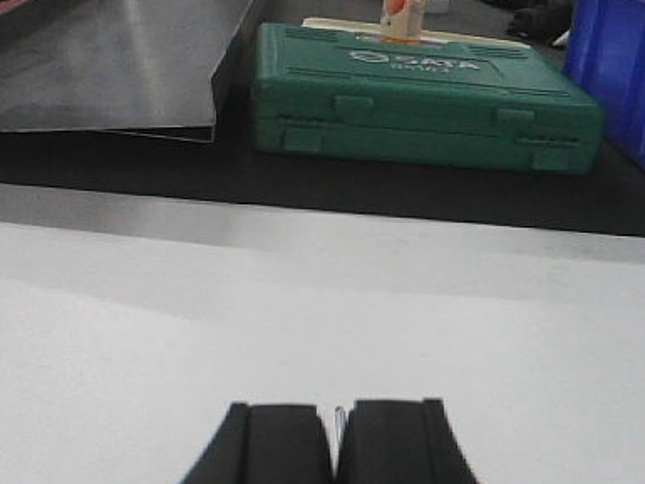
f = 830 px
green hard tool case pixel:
(423, 99)
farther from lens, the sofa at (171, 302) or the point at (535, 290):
Not visible.
